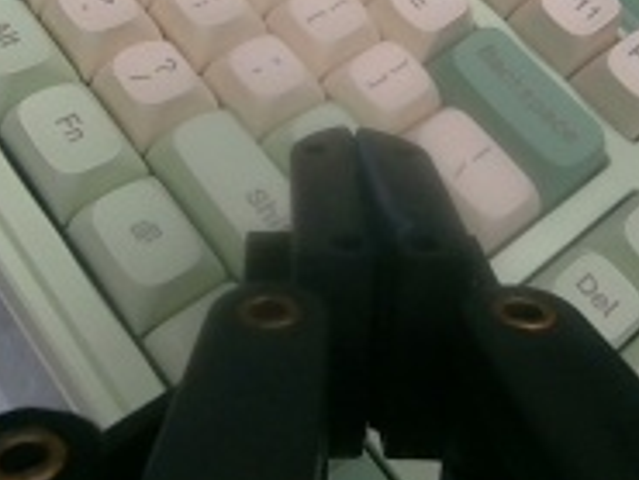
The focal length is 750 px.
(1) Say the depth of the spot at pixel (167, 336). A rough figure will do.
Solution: It's 5 in away.
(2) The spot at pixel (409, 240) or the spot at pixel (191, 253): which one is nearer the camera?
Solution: The spot at pixel (409, 240) is nearer.
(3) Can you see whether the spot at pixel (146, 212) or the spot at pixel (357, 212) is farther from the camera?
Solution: The spot at pixel (146, 212) is farther.
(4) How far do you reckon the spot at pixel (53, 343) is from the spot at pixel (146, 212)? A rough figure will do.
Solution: Approximately 1 in.
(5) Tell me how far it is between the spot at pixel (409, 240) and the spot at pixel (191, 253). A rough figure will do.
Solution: About 2 in.
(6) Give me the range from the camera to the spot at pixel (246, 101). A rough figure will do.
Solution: Around 5 in.
